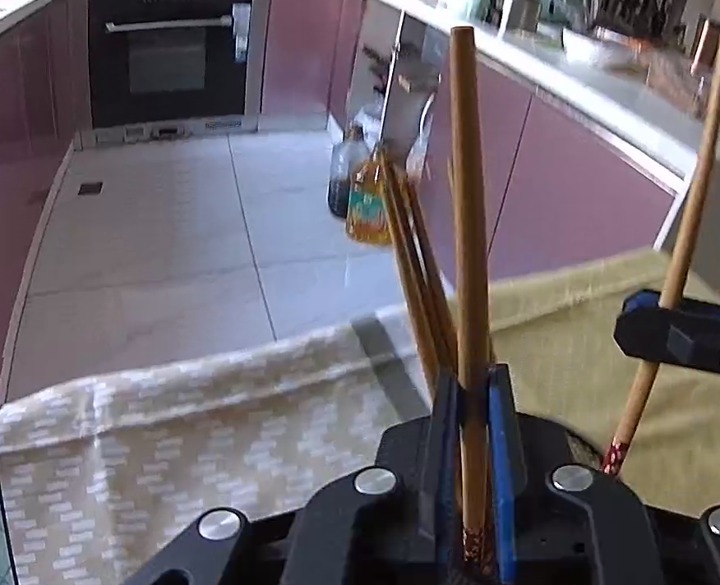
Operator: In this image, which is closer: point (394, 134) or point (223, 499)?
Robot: Point (223, 499)
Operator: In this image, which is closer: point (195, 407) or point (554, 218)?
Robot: Point (195, 407)
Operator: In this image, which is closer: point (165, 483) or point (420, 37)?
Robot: Point (165, 483)
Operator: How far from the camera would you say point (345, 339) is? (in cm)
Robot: About 35.6 cm
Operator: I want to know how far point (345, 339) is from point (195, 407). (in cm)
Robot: About 11.6 cm
